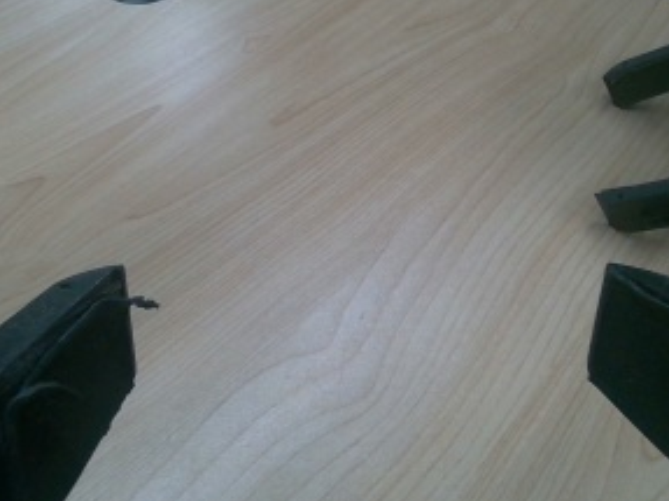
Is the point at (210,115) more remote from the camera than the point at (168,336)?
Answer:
yes
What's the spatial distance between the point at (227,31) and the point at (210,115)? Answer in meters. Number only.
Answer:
0.074
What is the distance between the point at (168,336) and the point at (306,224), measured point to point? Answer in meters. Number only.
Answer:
0.081
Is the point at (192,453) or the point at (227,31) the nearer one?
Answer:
point at (192,453)
